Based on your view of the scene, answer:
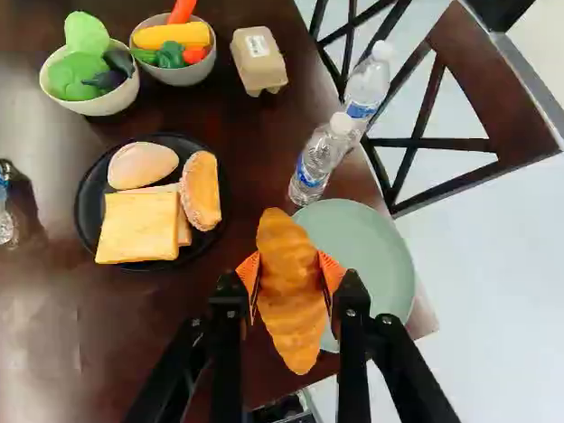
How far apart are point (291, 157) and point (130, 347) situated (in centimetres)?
41.8

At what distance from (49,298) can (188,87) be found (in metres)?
0.462

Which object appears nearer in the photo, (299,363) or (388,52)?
(299,363)

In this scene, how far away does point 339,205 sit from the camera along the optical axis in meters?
0.407

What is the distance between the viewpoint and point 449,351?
3.211 feet

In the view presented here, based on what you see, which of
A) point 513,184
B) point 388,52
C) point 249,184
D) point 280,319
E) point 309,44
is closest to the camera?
point 280,319

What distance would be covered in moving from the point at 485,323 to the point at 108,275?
5.182ft

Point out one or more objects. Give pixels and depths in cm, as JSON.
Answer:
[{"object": "square yellow slice", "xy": [137, 228], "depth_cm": 33.7}, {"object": "pale bun", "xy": [143, 165], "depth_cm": 36.6}, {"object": "black plate", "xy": [87, 205], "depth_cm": 37.2}, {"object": "green plate", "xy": [371, 255], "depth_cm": 38.6}, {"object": "small carton", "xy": [260, 61], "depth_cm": 44.3}, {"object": "croissant", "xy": [290, 292], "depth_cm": 16.4}]

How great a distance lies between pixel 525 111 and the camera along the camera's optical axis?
37.3cm

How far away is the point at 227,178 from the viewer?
1.364 feet

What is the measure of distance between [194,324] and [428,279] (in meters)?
1.309

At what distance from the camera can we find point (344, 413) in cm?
7.5

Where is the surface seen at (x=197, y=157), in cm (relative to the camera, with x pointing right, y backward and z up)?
(-14.0, -36.8, 8.9)

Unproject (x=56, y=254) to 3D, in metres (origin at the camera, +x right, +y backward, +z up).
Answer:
(-0.363, -0.350, -0.069)

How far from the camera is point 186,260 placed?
14.02 inches

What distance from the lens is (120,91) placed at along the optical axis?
0.401 meters

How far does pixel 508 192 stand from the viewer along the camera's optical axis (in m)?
1.317

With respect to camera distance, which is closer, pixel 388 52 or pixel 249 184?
pixel 388 52
